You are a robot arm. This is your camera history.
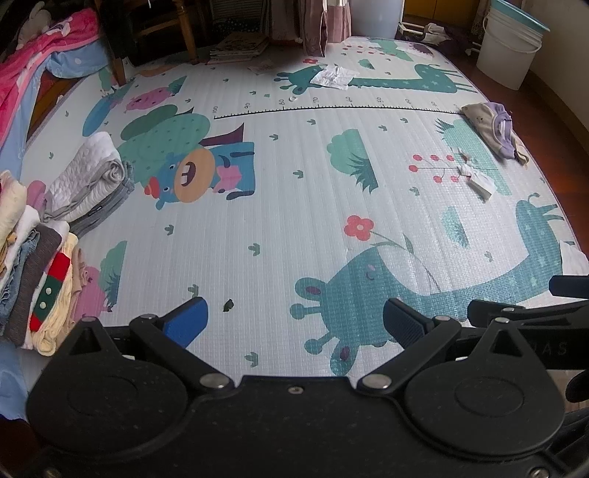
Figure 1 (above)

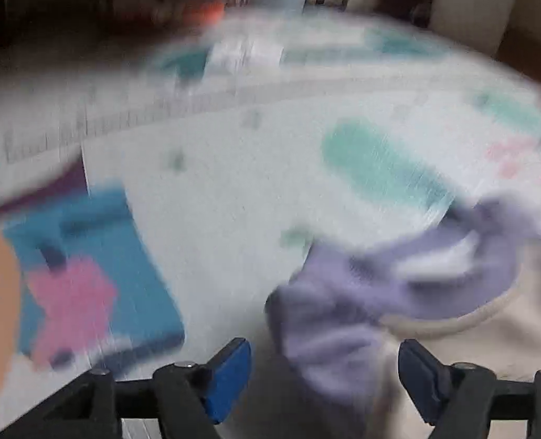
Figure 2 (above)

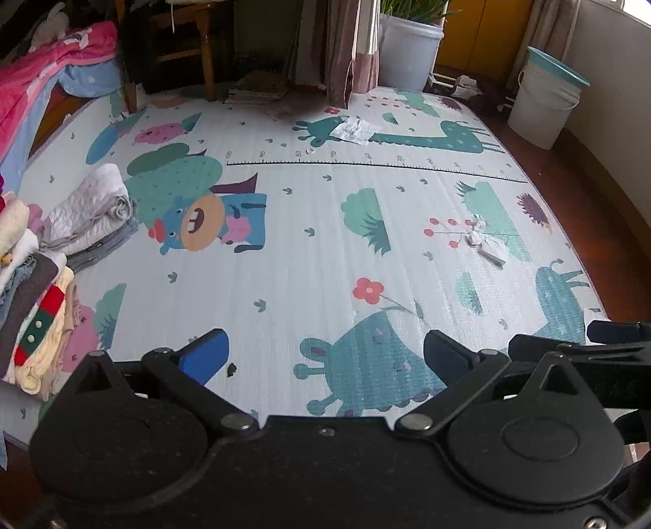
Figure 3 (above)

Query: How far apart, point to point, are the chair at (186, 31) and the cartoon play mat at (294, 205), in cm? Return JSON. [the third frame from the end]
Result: {"result_cm": 92}
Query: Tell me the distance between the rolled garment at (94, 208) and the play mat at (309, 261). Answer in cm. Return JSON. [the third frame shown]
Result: {"result_cm": 46}
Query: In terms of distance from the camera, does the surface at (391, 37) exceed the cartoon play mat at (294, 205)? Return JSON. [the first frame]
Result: {"result": true}
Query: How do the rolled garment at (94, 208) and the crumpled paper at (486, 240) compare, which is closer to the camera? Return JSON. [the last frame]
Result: {"result": "rolled garment"}
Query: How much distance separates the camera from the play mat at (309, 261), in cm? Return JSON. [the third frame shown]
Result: {"result_cm": 59}
